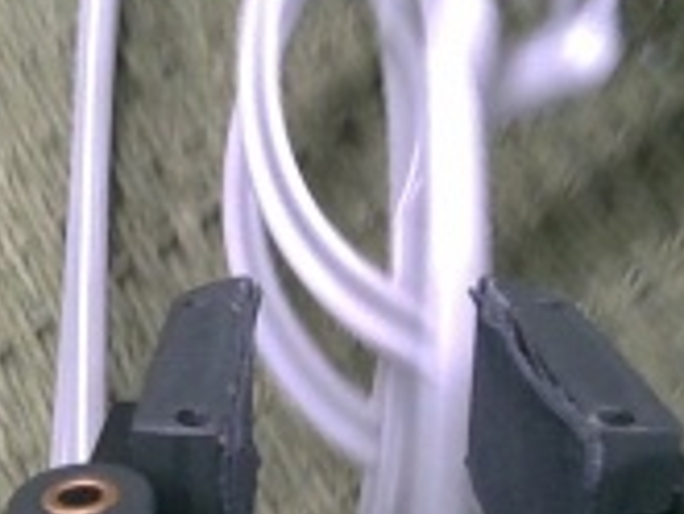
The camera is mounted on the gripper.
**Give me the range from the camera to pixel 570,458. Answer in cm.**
7.7 cm.

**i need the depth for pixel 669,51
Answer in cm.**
22.2 cm.

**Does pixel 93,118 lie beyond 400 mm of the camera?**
No.

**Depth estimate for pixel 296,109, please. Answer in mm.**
230 mm.

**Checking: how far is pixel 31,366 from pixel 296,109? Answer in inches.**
3.6 in.

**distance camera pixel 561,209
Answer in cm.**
21.4 cm.

